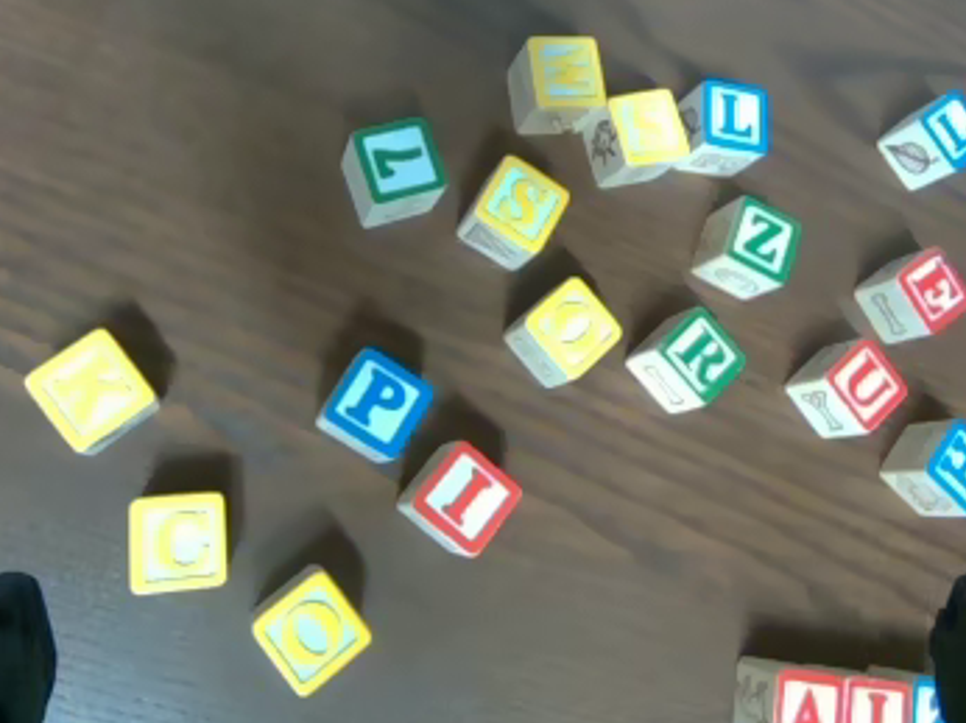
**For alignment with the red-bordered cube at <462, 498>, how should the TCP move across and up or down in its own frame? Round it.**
1 cm to the left, 13 cm down.

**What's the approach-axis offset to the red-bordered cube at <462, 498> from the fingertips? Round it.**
About 19 cm.

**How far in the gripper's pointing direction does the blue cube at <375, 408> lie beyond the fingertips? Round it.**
About 20 cm.

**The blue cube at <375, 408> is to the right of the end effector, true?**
No.

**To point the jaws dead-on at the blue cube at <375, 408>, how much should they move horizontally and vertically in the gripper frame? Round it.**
4 cm to the left, 10 cm down.

